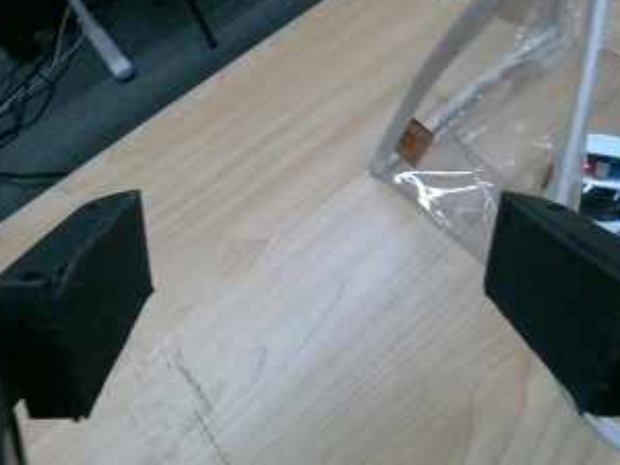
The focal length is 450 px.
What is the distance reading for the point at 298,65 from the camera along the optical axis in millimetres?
398

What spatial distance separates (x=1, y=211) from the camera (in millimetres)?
1299

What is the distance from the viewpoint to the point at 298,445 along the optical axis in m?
0.24

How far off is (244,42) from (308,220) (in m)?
1.32

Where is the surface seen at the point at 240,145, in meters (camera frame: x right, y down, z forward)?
(-0.056, -0.070, 0.362)

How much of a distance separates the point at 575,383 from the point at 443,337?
0.18 meters

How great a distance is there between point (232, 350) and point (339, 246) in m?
0.10

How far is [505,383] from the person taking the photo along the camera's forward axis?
23.8cm

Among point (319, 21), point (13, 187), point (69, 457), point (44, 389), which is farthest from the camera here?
point (13, 187)

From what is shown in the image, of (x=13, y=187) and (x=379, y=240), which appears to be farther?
(x=13, y=187)

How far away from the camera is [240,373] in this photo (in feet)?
0.88

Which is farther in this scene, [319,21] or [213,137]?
[319,21]

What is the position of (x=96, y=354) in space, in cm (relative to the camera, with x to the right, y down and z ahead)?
(-3.7, 2.1, 7.5)

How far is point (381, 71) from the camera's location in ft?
1.22

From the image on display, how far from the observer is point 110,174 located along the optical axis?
0.38 m

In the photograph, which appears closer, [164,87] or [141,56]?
[164,87]

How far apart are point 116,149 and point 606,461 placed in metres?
0.40

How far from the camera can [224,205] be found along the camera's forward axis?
334mm

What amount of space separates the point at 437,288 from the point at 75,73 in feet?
5.57

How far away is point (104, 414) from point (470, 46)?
37.9cm

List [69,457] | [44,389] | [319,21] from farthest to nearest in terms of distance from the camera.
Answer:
[319,21]
[69,457]
[44,389]

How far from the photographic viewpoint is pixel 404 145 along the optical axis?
288 millimetres

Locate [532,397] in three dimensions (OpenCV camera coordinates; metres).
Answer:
(0.113, 0.085, 0.233)
